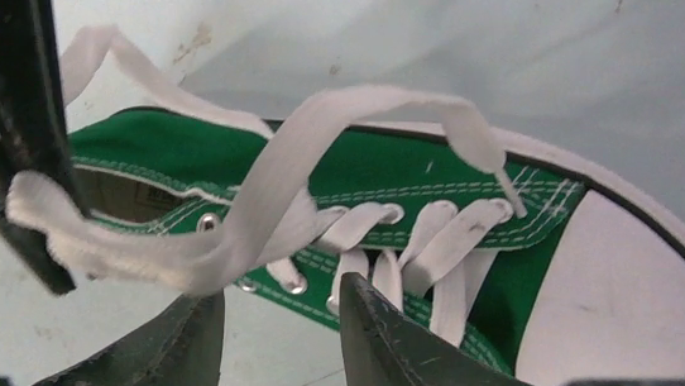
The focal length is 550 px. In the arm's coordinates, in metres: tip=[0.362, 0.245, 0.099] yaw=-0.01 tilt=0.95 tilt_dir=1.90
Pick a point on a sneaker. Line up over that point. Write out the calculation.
Sneaker: at (527, 256)
Where the gripper would land: (318, 272)
Gap right in the picture: about 0.062 m
Gap up in the picture: about 0.006 m
Picture right, in the arm's axes = (cos(yaw), sin(yaw)) = (cos(-0.01), sin(-0.01)) = (1.000, -0.010)
Picture up, in the arm's axes = (-sin(yaw), cos(yaw)) = (0.010, 1.000)
Move = gap right * picture right + gap up * picture up = 0.062 * (1.000, -0.010) + 0.006 * (0.010, 1.000) = (0.062, 0.005) m
Goal = tip + move = (0.362, 0.245) + (0.062, 0.005) = (0.424, 0.250) m
Length of the move = sqrt(0.062^2 + 0.005^2) = 0.062 m
Lined up already (within 0.02 m)? 0.062 >= 0.02, so no
